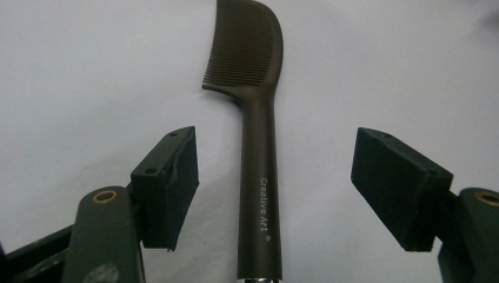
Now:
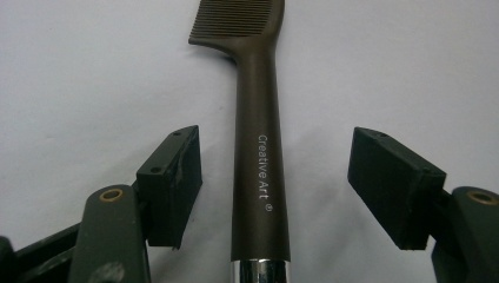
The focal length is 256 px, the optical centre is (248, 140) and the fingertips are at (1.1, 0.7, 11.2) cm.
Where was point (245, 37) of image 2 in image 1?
[249, 85]
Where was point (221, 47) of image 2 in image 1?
[229, 93]
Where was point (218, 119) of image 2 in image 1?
[225, 157]
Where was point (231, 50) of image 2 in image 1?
[237, 96]
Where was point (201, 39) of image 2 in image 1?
[212, 85]
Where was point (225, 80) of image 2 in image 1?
[231, 121]
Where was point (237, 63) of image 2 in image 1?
[241, 106]
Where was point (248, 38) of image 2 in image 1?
[252, 87]
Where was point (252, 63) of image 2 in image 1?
[255, 108]
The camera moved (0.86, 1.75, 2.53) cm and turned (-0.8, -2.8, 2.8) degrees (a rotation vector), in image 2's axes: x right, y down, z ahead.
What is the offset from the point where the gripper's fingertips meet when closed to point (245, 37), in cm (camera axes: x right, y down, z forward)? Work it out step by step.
In image 1: (249, 85)
Lens distortion: small
Without the rotation = (249, 85) rotated by (0.8, 2.8, -2.8) degrees = (259, 81)
Parallax in y = 81 - 37 = 44 px
Pixels from centre = 81 - 140 = -59 px
Depth = (focal length * move down - pixels from centre * move ahead) / parallax = (256 * 1.75 - (-59) * 2.53) / 44 = (448 - (-149.27)) / 44 = 597.27 / 44 = 13.6 cm
Right of the camera = (x - centre x) * depth / focal length = (245 - 248) * 13.6 / 256 = -0.2 cm
Down from the camera = (y - centre y) * depth / focal length = (37 - 140) * 13.6 / 256 = -5.5 cm
From the fingertips = (right, down, depth) - fingertips = (-0.2, -5.5, 13.6) - (1.1, 0.7, 11.2) = (-1.3, -6.2, 2.4) cm
Would closing now pinch that exact spot? no
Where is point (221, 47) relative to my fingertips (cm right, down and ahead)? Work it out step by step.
In image 1: (229, 93)
Lens distortion: small
Without the rotation = (229, 93) rotated by (0.8, 2.8, -2.8) degrees = (239, 90)
Parallax in y = 90 - 47 = 43 px
Pixels from centre = 90 - 140 = -50 px
Depth = (focal length * move down - pixels from centre * move ahead) / parallax = (256 * 1.75 - (-50) * 2.53) / 43 = (448 - (-126.5)) / 43 = 574.5 / 43 = 13.4 cm
Right of the camera = (x - centre x) * depth / focal length = (221 - 248) * 13.4 / 256 = -1.4 cm
Down from the camera = (y - centre y) * depth / focal length = (47 - 140) * 13.4 / 256 = -4.9 cm
From the fingertips = (right, down, depth) - fingertips = (-1.4, -4.9, 13.4) - (1.1, 0.7, 11.2) = (-2.5, -5.6, 2.2) cm
Would closing now pinch that exact spot? no
